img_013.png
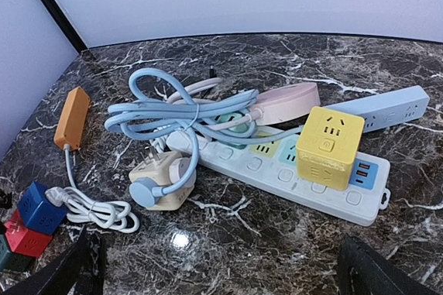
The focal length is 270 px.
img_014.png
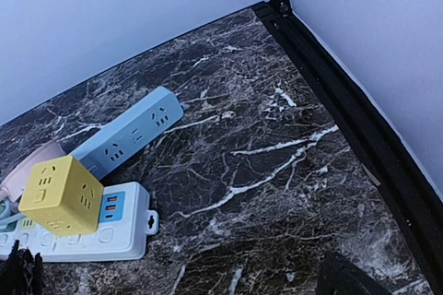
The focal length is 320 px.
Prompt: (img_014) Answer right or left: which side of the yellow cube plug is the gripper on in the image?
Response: right

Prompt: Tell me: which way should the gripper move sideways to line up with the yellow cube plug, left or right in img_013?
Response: right

